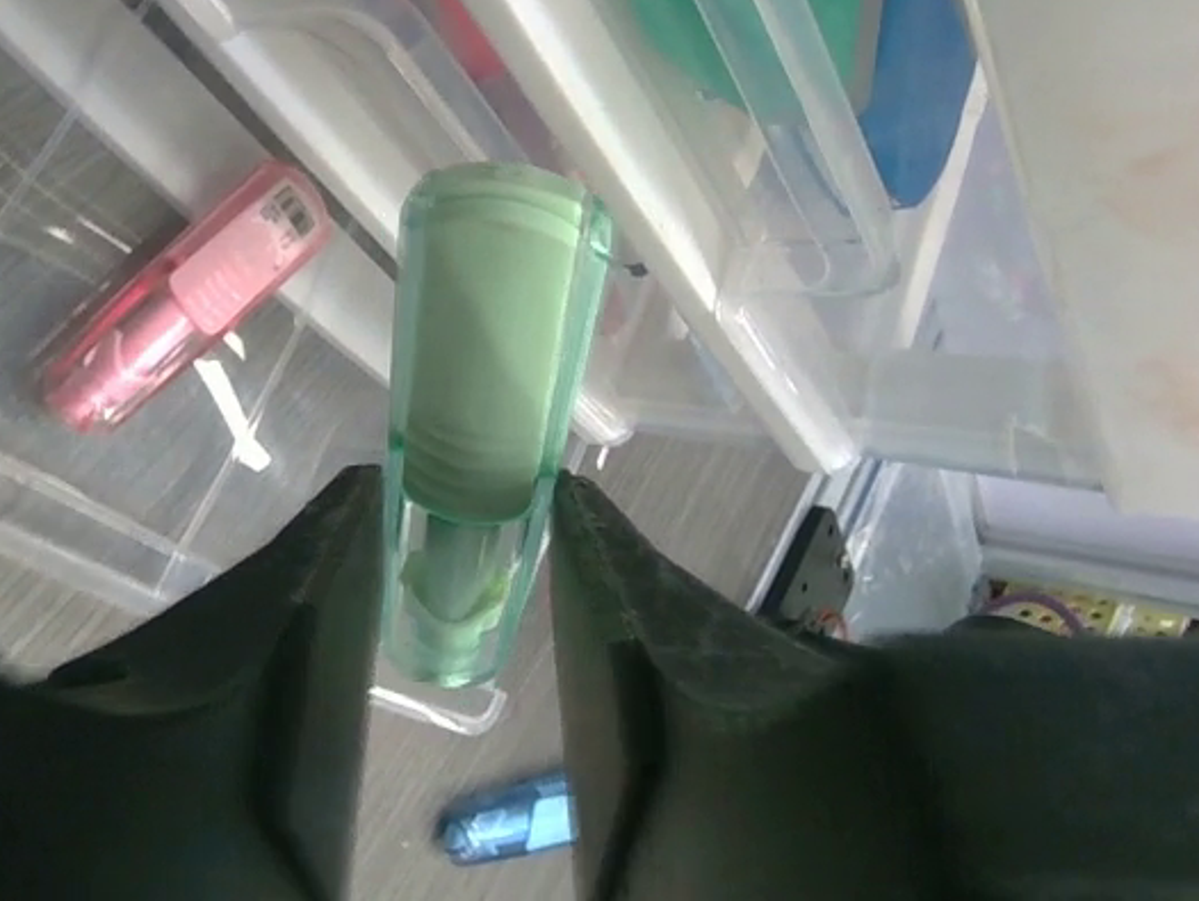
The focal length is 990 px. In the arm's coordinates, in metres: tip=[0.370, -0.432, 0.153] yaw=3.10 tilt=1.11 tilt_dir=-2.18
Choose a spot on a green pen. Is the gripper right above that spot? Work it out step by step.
Green pen: at (507, 229)
Spot straight below the gripper: (95, 428)
Gap right in the image ≈ -0.015 m, after correcting for the viewing angle (in raw pixels, the point is right of the landing spot)
Gap up in the image ≈ 0.033 m
Image right, in the arm's axes = (cos(yaw), sin(yaw)) = (cos(3.10), sin(3.10)) = (-0.999, 0.042)
Image up, in the arm's axes = (-sin(yaw), cos(yaw)) = (-0.042, -0.999)
Move = gap right × image right + gap up × image up = -0.015 × (-0.999, 0.042) + 0.033 × (-0.042, -0.999) = (0.014, -0.034) m
Goal = tip + move = (0.370, -0.432) + (0.014, -0.034) = (0.384, -0.466) m
Length of the move = √(0.014² + (-0.034)²) = 0.037 m
Lined up (within 0.02 m)? 0.037 ≥ 0.02, so no
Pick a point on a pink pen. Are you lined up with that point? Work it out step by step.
Pink pen: at (190, 295)
Spot straight below the gripper: (95, 428)
Gap right in the image ≈ 0.019 m
Gap up in the image ≈ 0.031 m
Image right, in the arm's axes = (cos(yaw), sin(yaw)) = (cos(3.10), sin(3.10)) = (-0.999, 0.042)
Image up, in the arm's axes = (-sin(yaw), cos(yaw)) = (-0.042, -0.999)
Move = gap right × image right + gap up × image up = 0.019 × (-0.999, 0.042) + 0.031 × (-0.042, -0.999) = (-0.020, -0.030) m
Goal = tip + move = (0.370, -0.432) + (-0.020, -0.030) = (0.350, -0.462) m
Length of the move = √((-0.020)² + (-0.030)²) = 0.036 m
Lined up (within 0.02 m)? 0.036 ≥ 0.02, so no
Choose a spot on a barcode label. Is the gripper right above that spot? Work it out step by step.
Barcode label: at (286, 210)
Spot straight below the gripper: (95, 428)
Gap right in the image ≈ 0.045 m
Gap up in the image ≈ 0.053 m
Image right, in the arm's axes = (cos(yaw), sin(yaw)) = (cos(3.10), sin(3.10)) = (-0.999, 0.042)
Image up, in the arm's axes = (-sin(yaw), cos(yaw)) = (-0.042, -0.999)
Move = gap right × image right + gap up × image up = 0.045 × (-0.999, 0.042) + 0.053 × (-0.042, -0.999) = (-0.047, -0.051) m
Goal = tip + move = (0.370, -0.432) + (-0.047, -0.051) = (0.323, -0.483) m
Length of the move = √((-0.047)² + (-0.051)²) = 0.069 m
Lined up (within 0.02 m)? 0.069 ≥ 0.02, so no
